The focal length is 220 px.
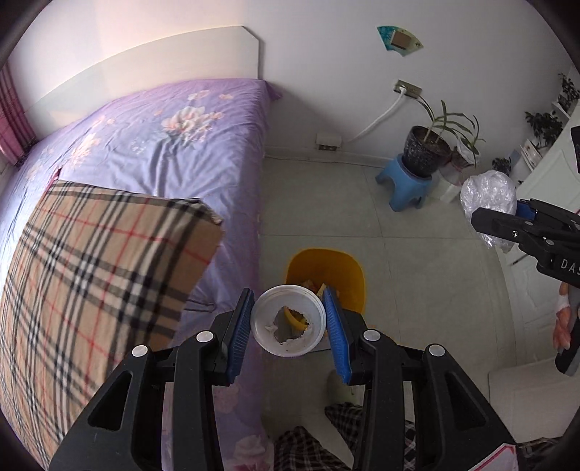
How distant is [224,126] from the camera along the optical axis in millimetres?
625

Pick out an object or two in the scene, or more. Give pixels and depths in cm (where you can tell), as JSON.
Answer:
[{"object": "yellow plastic waste bin", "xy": [324, 272], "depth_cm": 68.6}, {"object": "torn white plastic lid", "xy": [289, 321]}, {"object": "purple floral-sheeted bed", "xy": [174, 145], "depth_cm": 60.2}]

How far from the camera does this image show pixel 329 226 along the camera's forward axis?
1066mm

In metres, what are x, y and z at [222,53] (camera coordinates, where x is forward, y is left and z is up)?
(0.684, 0.290, 0.805)

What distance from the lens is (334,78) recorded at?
0.83m

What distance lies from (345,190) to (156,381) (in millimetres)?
1230

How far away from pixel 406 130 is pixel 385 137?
144 millimetres

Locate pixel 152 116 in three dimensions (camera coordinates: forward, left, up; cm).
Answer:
(68.8, 56.1, 50.2)

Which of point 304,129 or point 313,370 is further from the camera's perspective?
point 304,129

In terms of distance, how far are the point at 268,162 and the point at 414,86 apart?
0.94 metres

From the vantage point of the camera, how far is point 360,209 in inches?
44.64

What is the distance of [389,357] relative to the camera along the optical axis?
0.06 meters

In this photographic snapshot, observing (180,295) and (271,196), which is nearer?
(180,295)

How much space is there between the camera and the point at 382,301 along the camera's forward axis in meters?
0.90

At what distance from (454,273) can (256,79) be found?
142.3 centimetres

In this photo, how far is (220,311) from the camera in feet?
1.30

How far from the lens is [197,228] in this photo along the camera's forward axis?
0.546 feet
